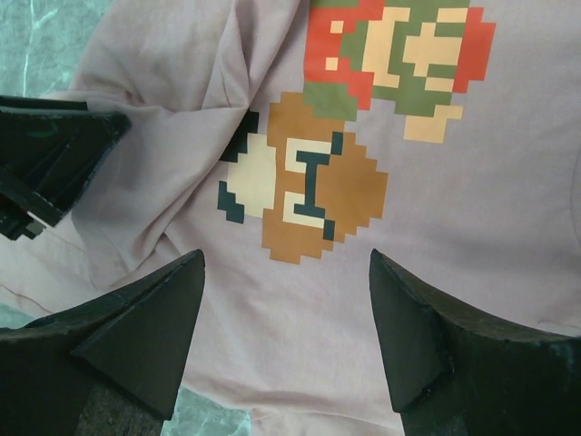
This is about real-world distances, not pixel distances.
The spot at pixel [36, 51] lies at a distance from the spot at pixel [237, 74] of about 18.3 centimeters.
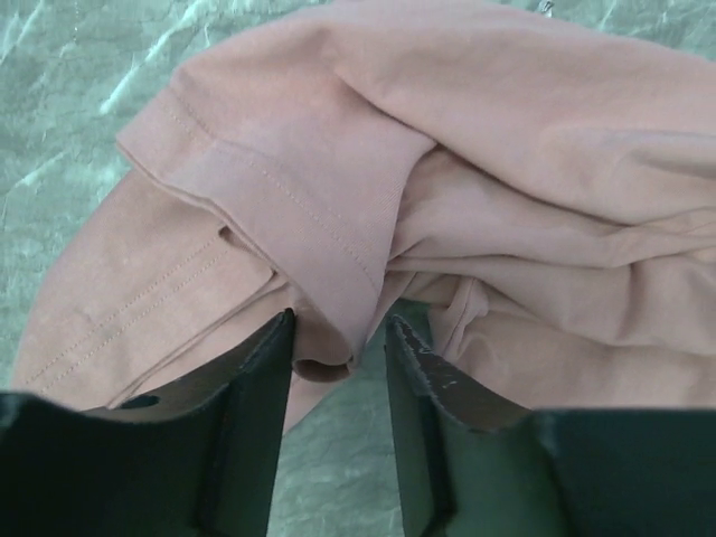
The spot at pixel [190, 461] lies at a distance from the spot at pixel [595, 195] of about 17.3 centimeters.
